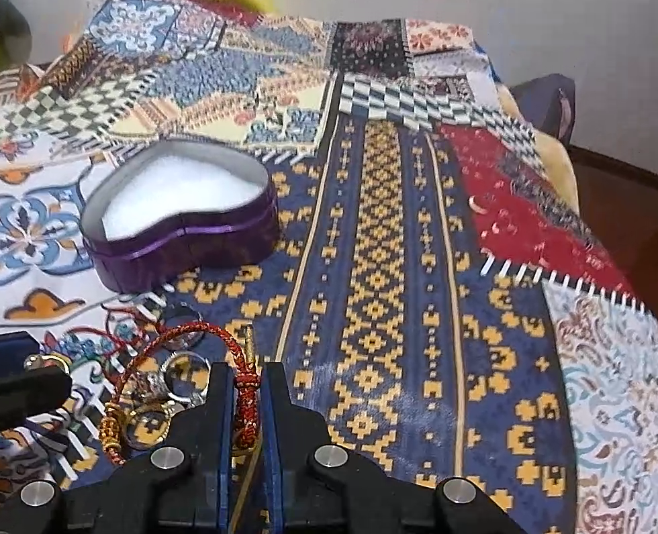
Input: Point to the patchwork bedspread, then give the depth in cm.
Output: (420, 268), 20.0 centimetres
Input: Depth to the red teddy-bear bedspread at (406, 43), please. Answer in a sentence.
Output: I don't see the red teddy-bear bedspread anywhere in the frame.
